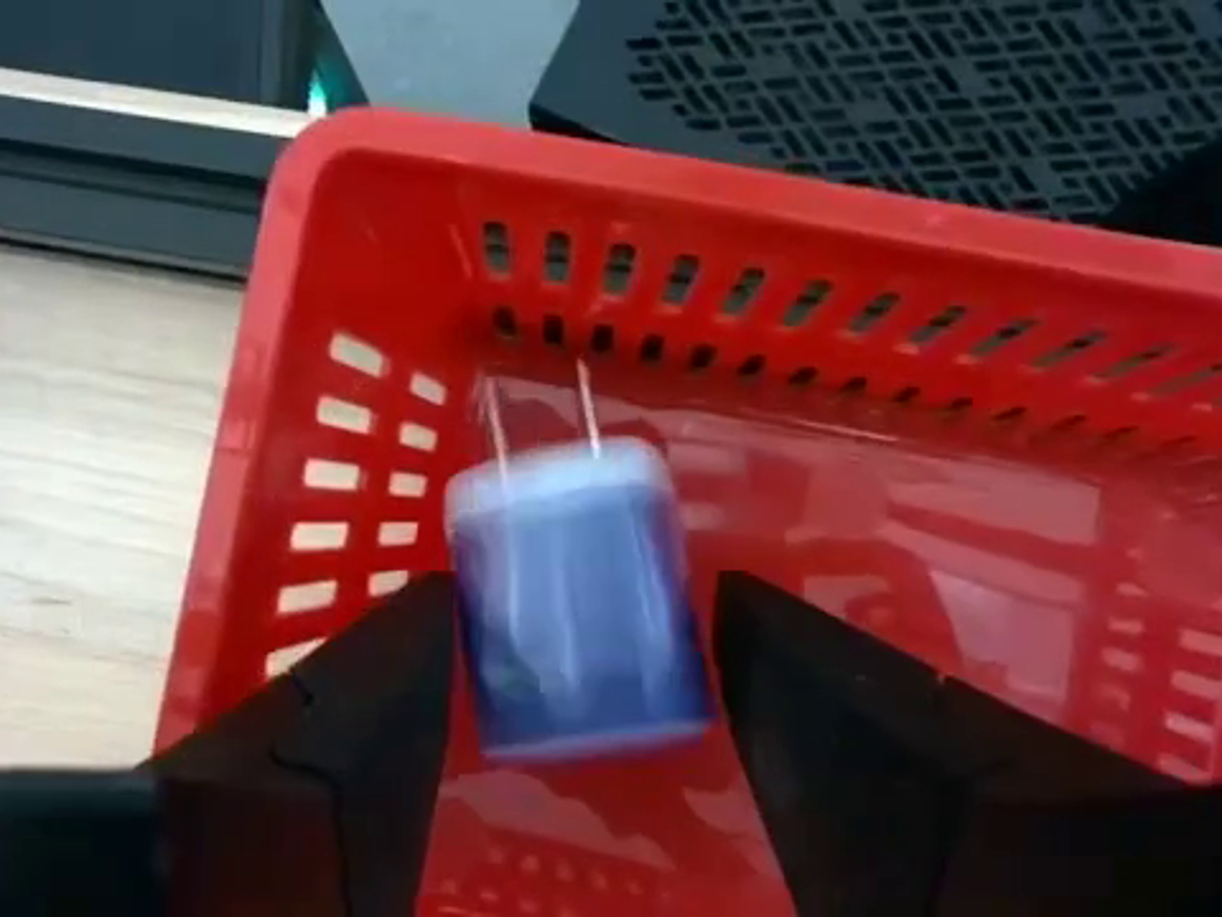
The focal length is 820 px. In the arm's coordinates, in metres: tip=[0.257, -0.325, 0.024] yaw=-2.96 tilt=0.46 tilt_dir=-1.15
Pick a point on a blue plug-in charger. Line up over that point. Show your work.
Blue plug-in charger: at (579, 597)
Where the gripper would land: (581, 600)
Offset right in the image ≈ 0.000 m
Offset up in the image ≈ 0.001 m
Image right, in the arm's axes = (cos(yaw), sin(yaw)) = (cos(-2.96), sin(-2.96)) = (-0.984, -0.181)
Image up, in the arm's axes = (-sin(yaw), cos(yaw)) = (0.181, -0.984)
Move = offset right × image right + offset up × image up = 0.000 × (-0.984, -0.181) + 0.001 × (0.181, -0.984) = (0.000, -0.001) m
Goal = tip + move = (0.257, -0.325) + (0.000, -0.001) = (0.257, -0.326) m
Distance to move = √(0.000² + (-0.001)²) = 0.001 m
Lined up to begin with (within 0.02 m)? 0.001 < 0.02, so yes
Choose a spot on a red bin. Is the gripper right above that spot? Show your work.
Red bin: at (1111, 380)
Where the gripper would land: (581, 600)
Offset right in the image ≈ 0.063 m
Offset up in the image ≈ 0.027 m
Image right, in the arm's axes = (cos(yaw), sin(yaw)) = (cos(-2.96), sin(-2.96)) = (-0.984, -0.181)
Image up, in the arm's axes = (-sin(yaw), cos(yaw)) = (0.181, -0.984)
Move = offset right × image right + offset up × image up = 0.063 × (-0.984, -0.181) + 0.027 × (0.181, -0.984) = (-0.057, -0.038) m
Goal = tip + move = (0.257, -0.325) + (-0.057, -0.038) = (0.200, -0.363) m
Distance to move = √((-0.057)² + (-0.038)²) = 0.069 m
Lined up (within 0.02 m)? 0.069 ≥ 0.02, so no
